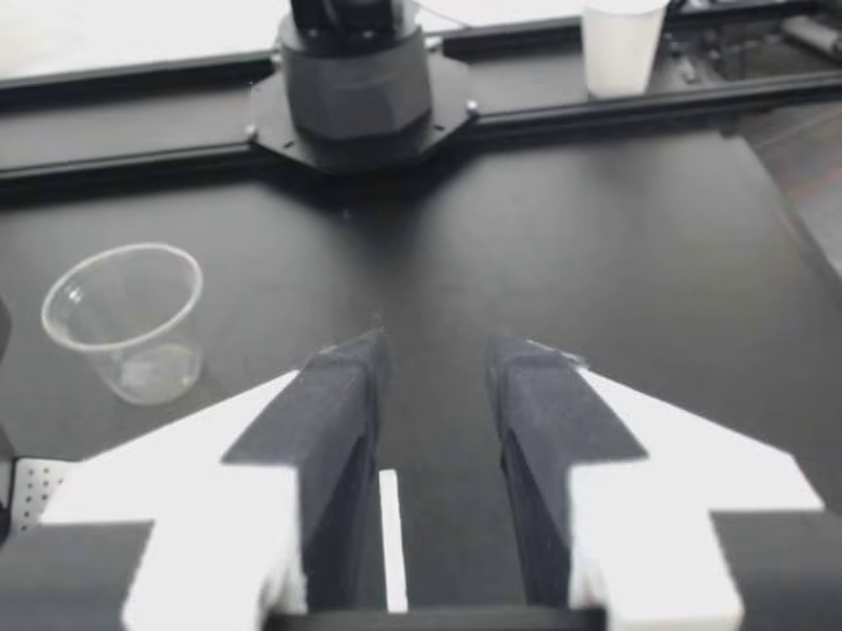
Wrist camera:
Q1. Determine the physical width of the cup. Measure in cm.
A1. 8.3

